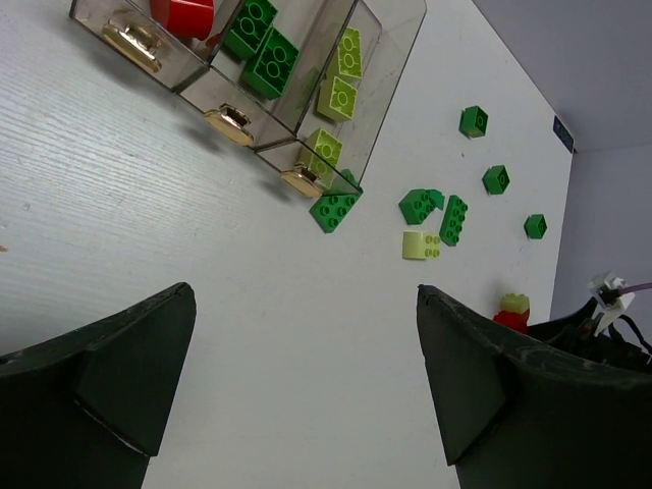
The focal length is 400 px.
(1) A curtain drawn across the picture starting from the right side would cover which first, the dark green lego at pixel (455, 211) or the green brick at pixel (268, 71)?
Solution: The dark green lego
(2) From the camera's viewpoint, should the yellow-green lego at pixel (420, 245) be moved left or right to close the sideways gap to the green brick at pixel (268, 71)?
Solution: Left
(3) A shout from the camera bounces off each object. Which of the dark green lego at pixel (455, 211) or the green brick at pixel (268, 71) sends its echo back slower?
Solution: The dark green lego
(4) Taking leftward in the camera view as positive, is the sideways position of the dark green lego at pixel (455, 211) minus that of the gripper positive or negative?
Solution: Negative
